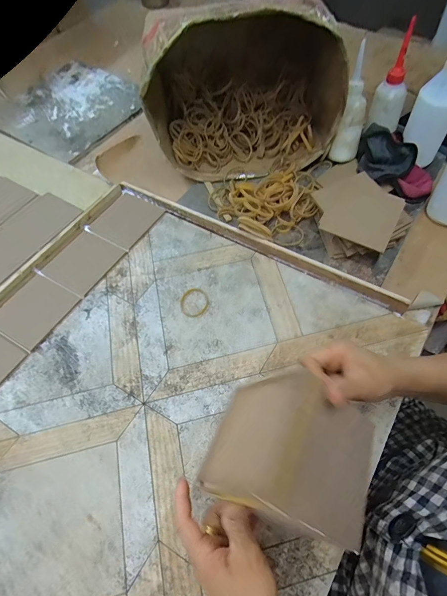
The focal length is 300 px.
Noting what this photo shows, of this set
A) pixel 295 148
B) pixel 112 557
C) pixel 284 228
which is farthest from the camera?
pixel 295 148

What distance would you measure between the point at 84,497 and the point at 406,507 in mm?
353

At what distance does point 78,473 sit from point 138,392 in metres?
0.117

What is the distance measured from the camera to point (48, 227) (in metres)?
0.606

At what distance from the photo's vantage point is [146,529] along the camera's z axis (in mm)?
315

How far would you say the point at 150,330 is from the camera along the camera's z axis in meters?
0.460

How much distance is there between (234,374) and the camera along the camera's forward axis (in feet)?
1.322

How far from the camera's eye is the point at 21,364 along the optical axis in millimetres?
460

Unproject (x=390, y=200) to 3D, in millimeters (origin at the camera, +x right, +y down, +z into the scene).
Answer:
(267, -145, 469)

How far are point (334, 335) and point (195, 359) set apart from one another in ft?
0.669

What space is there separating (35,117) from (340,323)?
816 mm

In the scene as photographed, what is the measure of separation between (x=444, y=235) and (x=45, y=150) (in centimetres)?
79.6

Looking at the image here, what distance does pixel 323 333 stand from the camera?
1.368ft

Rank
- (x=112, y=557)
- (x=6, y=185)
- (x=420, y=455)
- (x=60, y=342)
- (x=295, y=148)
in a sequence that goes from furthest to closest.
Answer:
(x=6, y=185) → (x=295, y=148) → (x=60, y=342) → (x=420, y=455) → (x=112, y=557)

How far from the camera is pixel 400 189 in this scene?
20.79 inches

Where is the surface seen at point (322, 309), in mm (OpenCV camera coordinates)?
(155, 23, 441)

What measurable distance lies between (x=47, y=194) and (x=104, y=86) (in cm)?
36.6

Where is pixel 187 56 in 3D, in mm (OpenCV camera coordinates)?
(-56, -433, 649)

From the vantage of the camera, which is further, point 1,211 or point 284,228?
point 1,211

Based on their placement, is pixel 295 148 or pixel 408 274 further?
pixel 295 148

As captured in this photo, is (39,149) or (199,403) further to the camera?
(39,149)

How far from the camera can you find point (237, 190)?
0.569 meters

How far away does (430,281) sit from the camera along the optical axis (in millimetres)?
470
